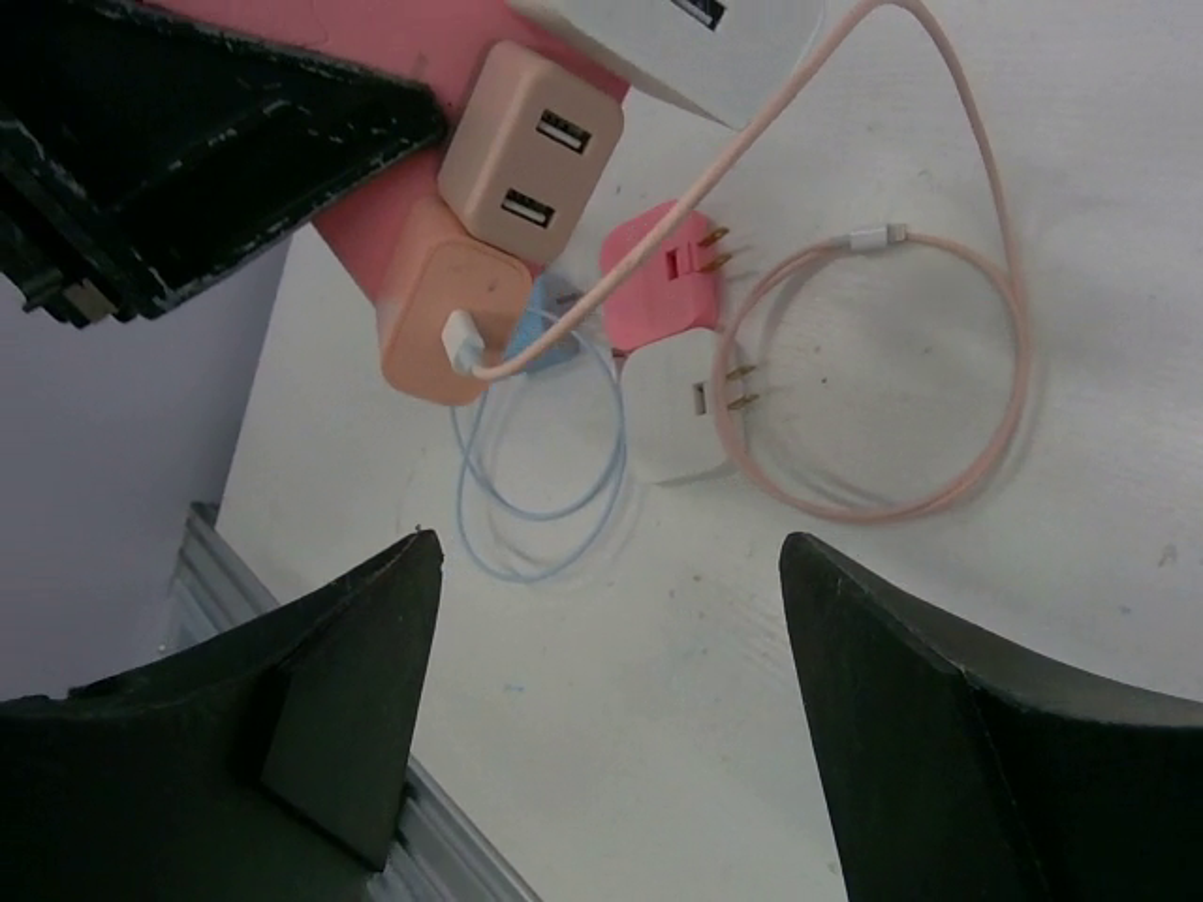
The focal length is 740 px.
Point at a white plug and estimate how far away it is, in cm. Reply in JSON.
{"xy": [673, 446], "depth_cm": 32.5}
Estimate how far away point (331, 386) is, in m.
0.553
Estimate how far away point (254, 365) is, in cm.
67.5
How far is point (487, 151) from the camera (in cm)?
15.8
